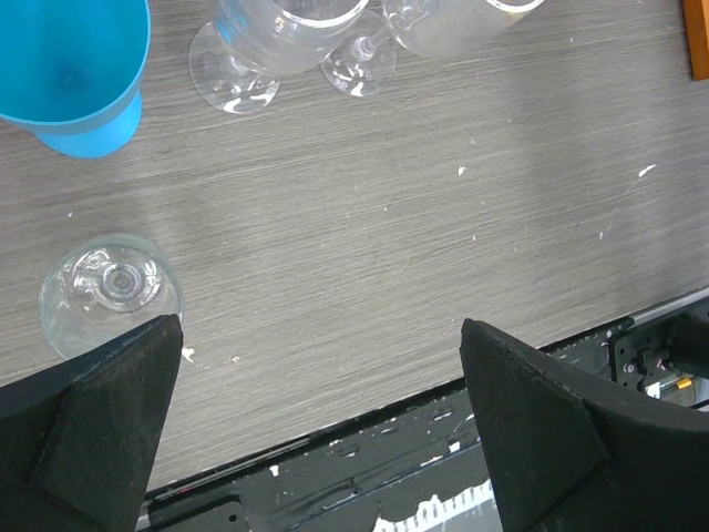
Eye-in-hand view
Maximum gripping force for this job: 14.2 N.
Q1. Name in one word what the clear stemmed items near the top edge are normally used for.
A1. Drinking

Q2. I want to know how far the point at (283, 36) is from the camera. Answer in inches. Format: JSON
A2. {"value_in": 7.6}

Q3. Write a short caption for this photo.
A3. Gripper above assorted drinkware

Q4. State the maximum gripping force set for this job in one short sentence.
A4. The maximum gripping force is 14.2 N.

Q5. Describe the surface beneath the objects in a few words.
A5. Scuffed grey wood-grain surface

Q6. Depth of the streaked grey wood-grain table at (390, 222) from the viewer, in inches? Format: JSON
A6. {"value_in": 16.2}

